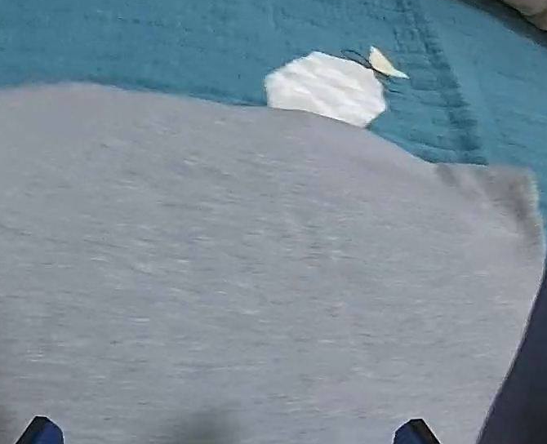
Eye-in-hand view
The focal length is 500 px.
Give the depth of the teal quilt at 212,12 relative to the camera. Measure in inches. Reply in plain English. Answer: Measured from the camera, the teal quilt at 212,12 is 11.9 in away.
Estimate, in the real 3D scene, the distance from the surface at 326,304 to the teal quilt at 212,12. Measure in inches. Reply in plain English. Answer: The distance from the surface at 326,304 to the teal quilt at 212,12 is 8.0 in.
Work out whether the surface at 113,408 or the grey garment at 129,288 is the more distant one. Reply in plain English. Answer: Of the surface at 113,408 and the grey garment at 129,288, the one sitting further away is the grey garment at 129,288.
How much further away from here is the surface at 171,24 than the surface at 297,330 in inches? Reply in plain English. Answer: How much farther the surface at 171,24 is than the surface at 297,330 from the camera: 3.0 in.
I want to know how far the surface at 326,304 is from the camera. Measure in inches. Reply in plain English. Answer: The photo places the surface at 326,304 at a depth of 8.6 in.
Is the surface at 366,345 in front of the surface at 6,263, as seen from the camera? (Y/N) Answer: N
